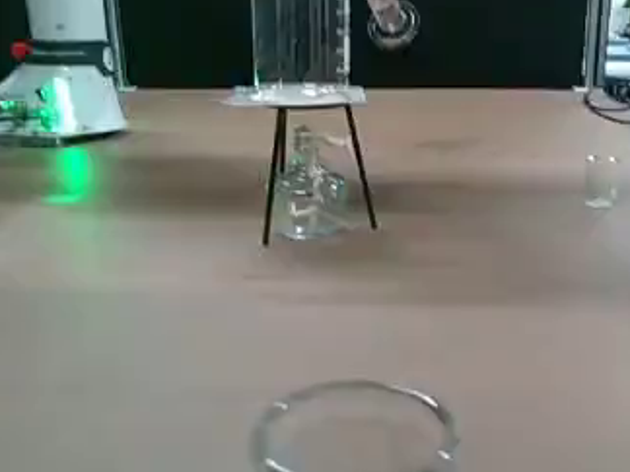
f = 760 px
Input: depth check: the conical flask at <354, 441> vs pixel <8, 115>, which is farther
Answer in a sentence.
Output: Of the conical flask at <354, 441> and pixel <8, 115>, the one sitting further away is pixel <8, 115>.
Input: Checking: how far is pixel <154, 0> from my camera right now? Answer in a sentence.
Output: Pixel <154, 0> has a depth from the camera of 1838 mm.
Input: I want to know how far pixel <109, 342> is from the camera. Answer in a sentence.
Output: From the viewpoint of this photo, pixel <109, 342> is 509 mm away.
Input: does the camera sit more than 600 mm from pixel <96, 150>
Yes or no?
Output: Yes.
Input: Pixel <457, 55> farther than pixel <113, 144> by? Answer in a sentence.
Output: How much farther pixel <457, 55> is than pixel <113, 144> from the camera: 602 mm.
